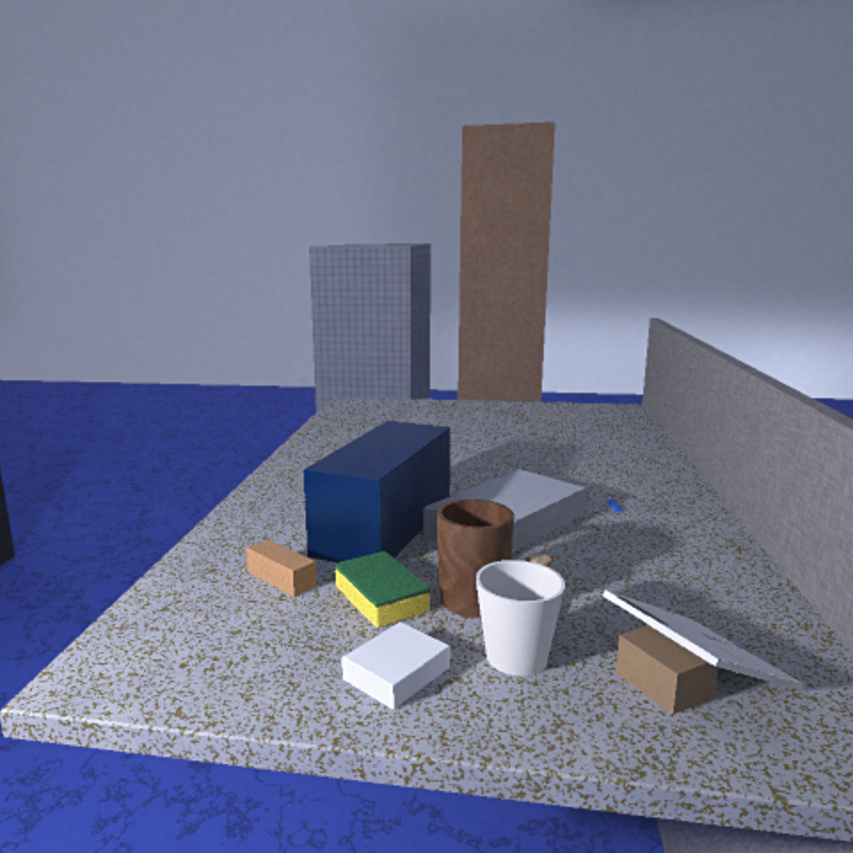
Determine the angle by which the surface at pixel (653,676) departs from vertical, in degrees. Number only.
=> 0
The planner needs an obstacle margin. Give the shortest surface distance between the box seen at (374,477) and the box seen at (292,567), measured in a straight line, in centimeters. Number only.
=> 4.3
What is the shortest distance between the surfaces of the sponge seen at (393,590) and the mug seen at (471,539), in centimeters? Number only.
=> 1.7
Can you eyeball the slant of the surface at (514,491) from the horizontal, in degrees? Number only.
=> 0
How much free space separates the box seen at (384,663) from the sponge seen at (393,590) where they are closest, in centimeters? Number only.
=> 3.4
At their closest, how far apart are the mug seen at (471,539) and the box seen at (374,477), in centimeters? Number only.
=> 8.3
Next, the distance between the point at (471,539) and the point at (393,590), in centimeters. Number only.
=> 10.3
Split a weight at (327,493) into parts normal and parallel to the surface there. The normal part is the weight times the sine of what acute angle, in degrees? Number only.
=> 0
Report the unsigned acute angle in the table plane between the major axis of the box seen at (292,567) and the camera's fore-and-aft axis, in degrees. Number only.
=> 50
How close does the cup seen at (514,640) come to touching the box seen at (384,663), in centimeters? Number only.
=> 3.6
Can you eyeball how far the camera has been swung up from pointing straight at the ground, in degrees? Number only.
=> 75
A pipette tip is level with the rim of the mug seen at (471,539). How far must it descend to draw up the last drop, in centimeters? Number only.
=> 10.4
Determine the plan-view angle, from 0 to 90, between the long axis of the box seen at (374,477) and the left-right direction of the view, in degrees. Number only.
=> 69
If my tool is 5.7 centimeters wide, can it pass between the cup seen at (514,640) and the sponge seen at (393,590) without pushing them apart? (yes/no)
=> Yes
